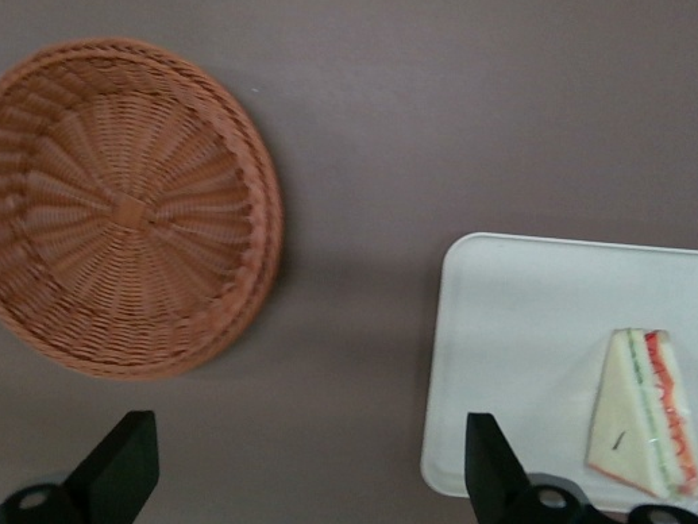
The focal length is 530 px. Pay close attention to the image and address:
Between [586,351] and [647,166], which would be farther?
[586,351]

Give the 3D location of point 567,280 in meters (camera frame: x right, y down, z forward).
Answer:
(0.203, 0.017, 0.484)

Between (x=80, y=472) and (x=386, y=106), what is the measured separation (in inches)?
16.06

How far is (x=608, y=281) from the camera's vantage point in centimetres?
48.2

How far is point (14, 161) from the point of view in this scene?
0.475m

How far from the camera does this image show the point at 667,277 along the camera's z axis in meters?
0.477

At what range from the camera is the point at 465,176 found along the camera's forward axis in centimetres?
47.4

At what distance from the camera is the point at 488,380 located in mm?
507

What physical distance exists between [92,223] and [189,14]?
0.212 m

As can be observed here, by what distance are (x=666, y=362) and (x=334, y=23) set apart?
1.389 ft

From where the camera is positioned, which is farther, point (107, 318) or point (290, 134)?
point (107, 318)

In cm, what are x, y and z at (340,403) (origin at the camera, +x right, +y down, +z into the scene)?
(-0.8, 14.0, 52.3)

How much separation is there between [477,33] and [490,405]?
34.7 cm

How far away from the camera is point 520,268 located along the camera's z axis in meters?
0.484

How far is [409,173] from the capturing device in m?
0.477

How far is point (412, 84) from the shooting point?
46.2cm

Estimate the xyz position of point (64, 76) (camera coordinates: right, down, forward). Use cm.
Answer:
(-24.1, -15.7, 43.9)

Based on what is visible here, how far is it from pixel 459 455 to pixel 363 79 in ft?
1.228

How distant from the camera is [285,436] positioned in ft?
1.753

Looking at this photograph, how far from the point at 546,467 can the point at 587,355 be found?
122mm
